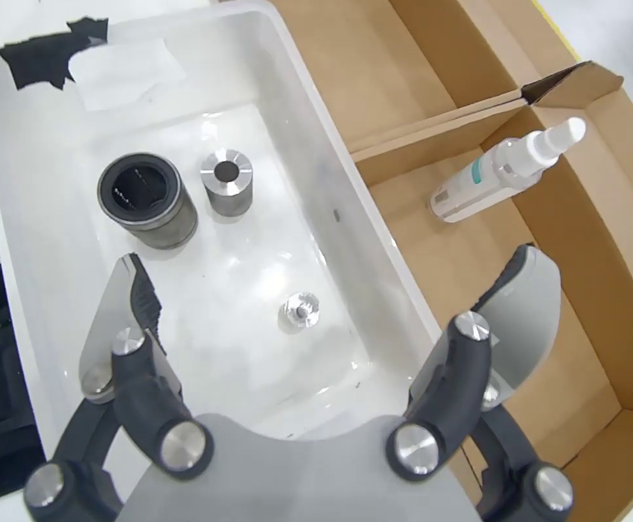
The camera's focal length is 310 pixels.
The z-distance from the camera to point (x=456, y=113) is 10 inches.
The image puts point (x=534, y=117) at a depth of 11 inches.
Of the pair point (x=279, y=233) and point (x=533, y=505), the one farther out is point (x=279, y=233).
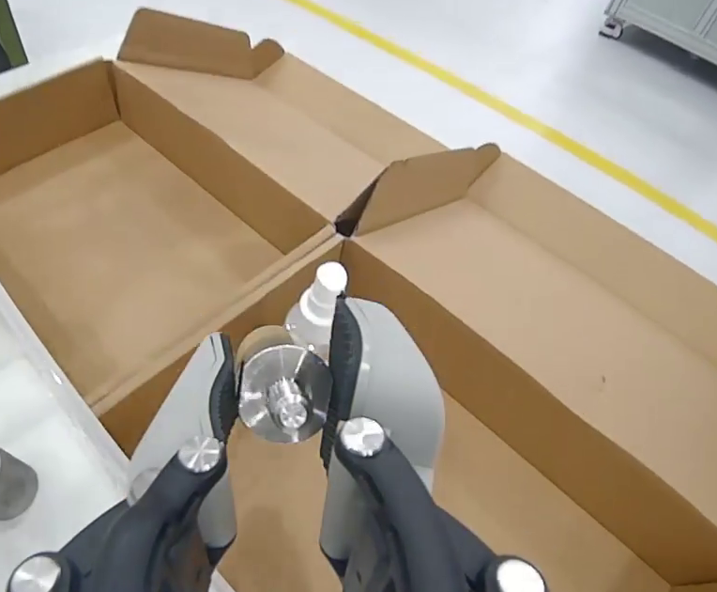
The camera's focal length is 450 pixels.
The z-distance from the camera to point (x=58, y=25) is 70 inches.
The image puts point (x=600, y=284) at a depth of 18 inches.
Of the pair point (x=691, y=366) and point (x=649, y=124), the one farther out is point (x=649, y=124).
